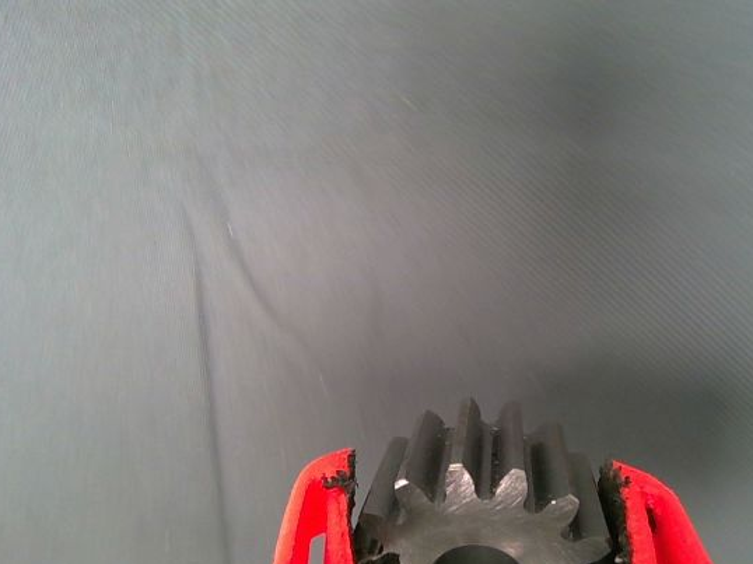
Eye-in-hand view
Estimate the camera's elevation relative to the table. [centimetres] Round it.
roughly 12 centimetres
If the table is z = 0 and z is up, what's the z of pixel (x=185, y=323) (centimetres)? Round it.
roughly 0 centimetres
